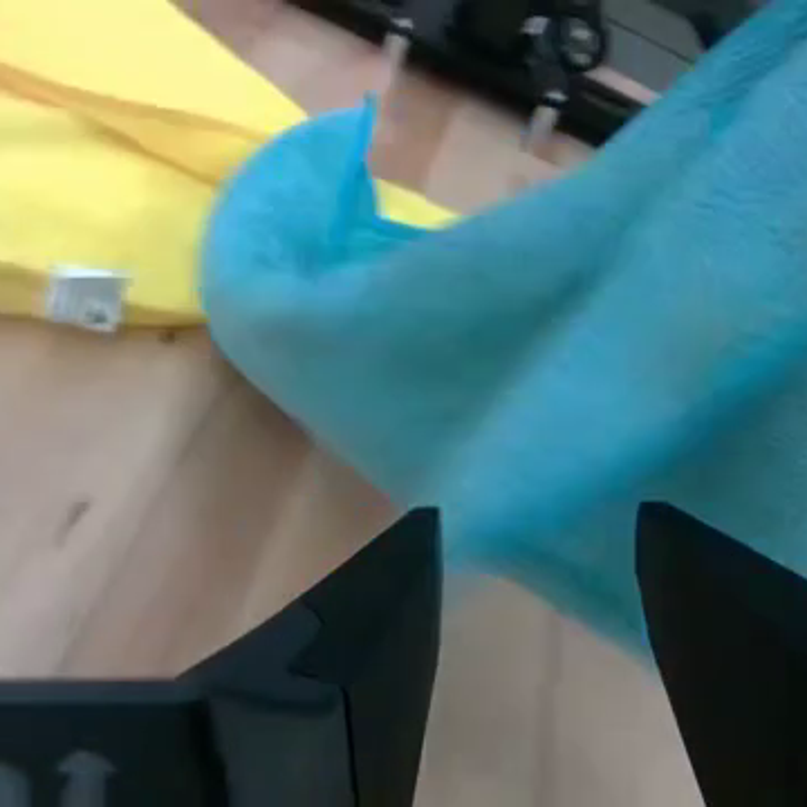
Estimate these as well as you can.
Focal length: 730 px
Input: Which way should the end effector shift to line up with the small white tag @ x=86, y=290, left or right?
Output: From what I can see, left.
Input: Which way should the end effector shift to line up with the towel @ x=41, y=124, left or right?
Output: From what I can see, left.
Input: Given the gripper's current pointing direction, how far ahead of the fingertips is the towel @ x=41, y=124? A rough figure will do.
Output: 20 centimeters or so.
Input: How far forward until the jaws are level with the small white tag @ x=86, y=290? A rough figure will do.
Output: I'd say 13 centimeters.
